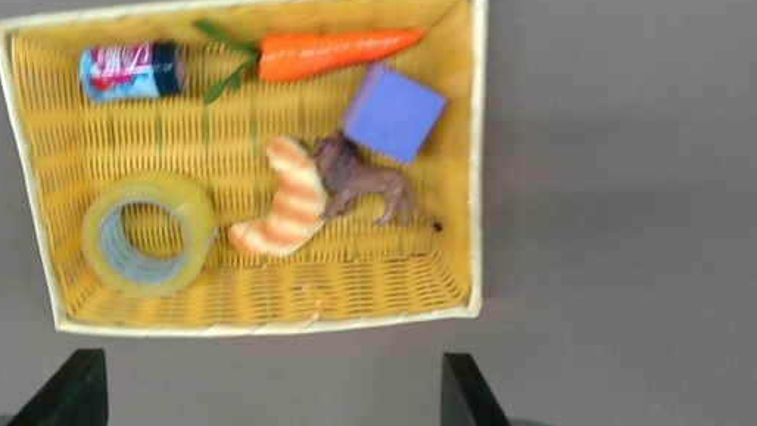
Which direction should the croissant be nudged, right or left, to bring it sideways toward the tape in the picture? left
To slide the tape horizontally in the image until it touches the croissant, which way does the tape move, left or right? right
